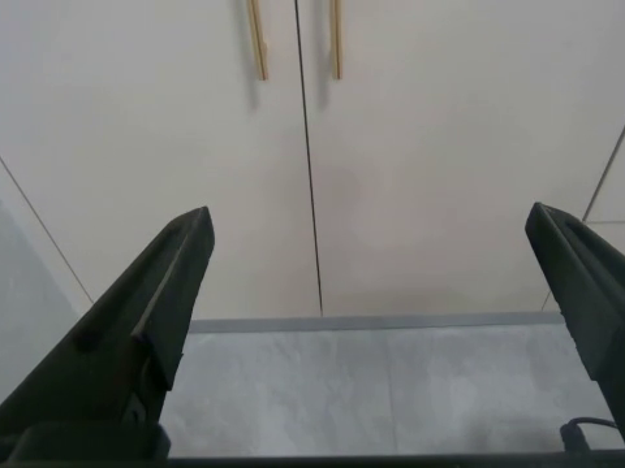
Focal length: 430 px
### I want to know how far the point at column 435, row 234 is from the camera. (in inches) Use a full sentence.
The point at column 435, row 234 appears at a camera distance of 23.8 inches.

### depth from camera for the double cabinet doors @ column 304, row 144
(in inches) Use a full sentence.
The camera depth at the double cabinet doors @ column 304, row 144 is 20.3 inches.

### The point at column 22, row 69 is how far from the camera? (in inches) Use a full sentence.
The camera depth at the point at column 22, row 69 is 18.7 inches.

### How far away does the point at column 617, row 199 sit from the point where this was shot? (in inches) Use a full sentence.
The camera is separated from the point at column 617, row 199 by 21.7 inches.

### In this image, which is closer: the point at column 268, row 143 or the point at column 352, row 375? Use a full sentence.
Comparing the point at column 268, row 143 with the point at column 352, row 375, the nearer to the camera is the point at column 268, row 143.

